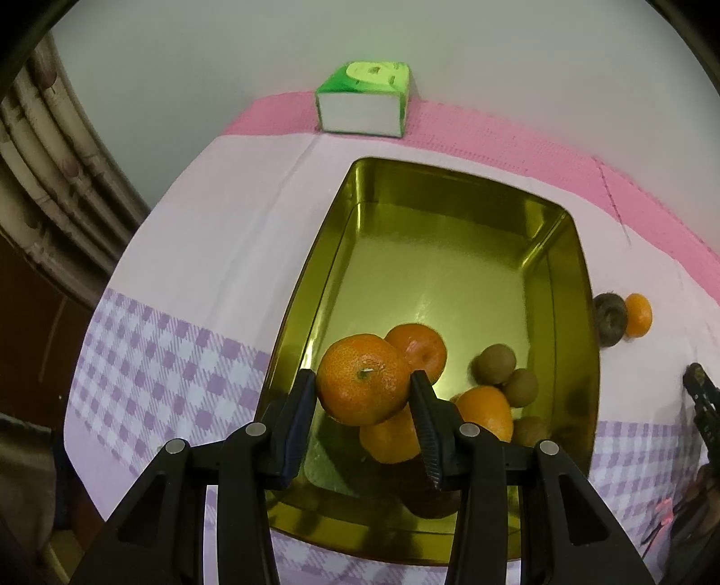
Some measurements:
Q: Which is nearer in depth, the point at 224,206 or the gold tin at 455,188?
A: the gold tin at 455,188
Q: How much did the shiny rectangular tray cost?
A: The price of the tray cannot be determined from the photo.
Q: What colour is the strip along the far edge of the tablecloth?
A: The strip along the far edge of the tablecloth is pink.
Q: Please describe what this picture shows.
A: A black gripper holds an orange citrus fruit above a shiny gold-coloured tray containing more fruit and some round brownish objects, on a cloth-covered table with a green and white pack near the wall.
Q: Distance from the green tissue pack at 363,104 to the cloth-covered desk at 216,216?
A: approximately 0.190 m
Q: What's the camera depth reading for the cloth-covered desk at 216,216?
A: approximately 0.226 m
